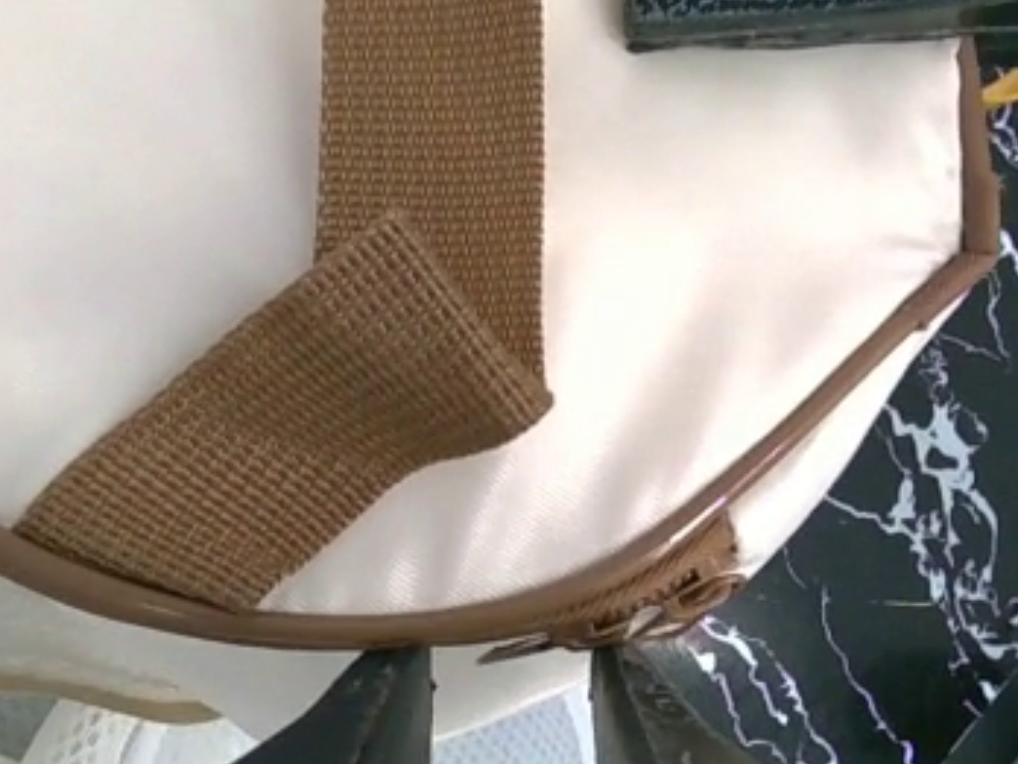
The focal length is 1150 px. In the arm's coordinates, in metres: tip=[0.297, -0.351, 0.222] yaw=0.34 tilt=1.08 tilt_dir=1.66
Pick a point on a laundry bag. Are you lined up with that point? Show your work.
Laundry bag: at (194, 191)
Going straight down, the gripper lands at: (519, 665)
Offset right in the picture: about -0.046 m
Offset up in the picture: about 0.054 m
Picture right, in the arm's axes = (cos(yaw), sin(yaw)) = (cos(0.34), sin(0.34)) = (0.943, 0.333)
Picture up, in the arm's axes = (-sin(yaw), cos(yaw)) = (-0.333, 0.943)
Move = offset right * picture right + offset up * picture up = -0.046 * (0.943, 0.333) + 0.054 * (-0.333, 0.943) = (-0.061, 0.036) m
New position = tip + move = (0.297, -0.351) + (-0.061, 0.036) = (0.236, -0.315) m
Length of the move = sqrt((-0.061)^2 + 0.036^2) = 0.071 m
Lined up (within 0.02 m)? 0.071 >= 0.02, so no
